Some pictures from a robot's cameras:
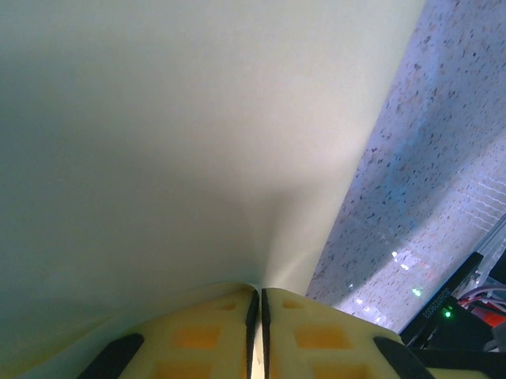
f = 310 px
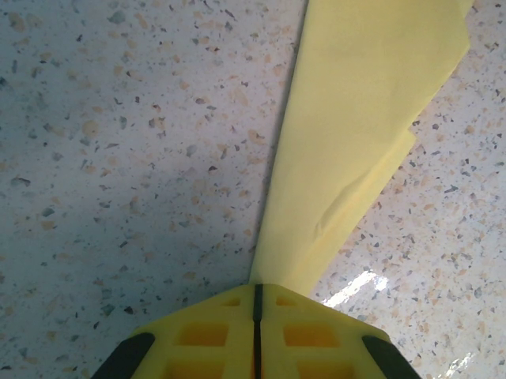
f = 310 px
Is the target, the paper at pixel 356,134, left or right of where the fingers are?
Right.
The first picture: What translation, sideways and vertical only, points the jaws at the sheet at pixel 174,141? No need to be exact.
Left 1 cm, up 6 cm.
